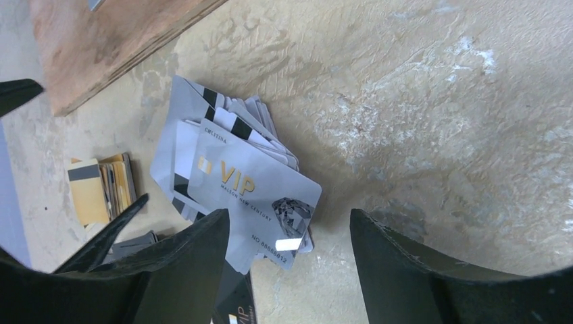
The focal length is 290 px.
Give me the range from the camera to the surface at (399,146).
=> Around 139 millimeters.
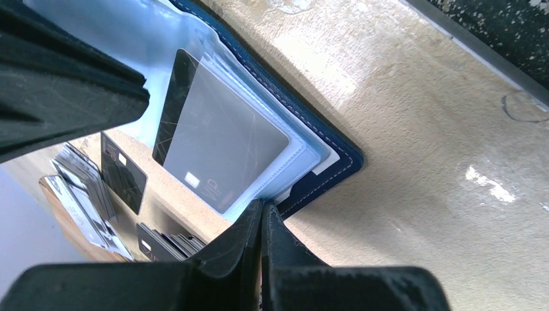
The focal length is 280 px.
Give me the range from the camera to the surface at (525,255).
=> Around 92 millimeters.
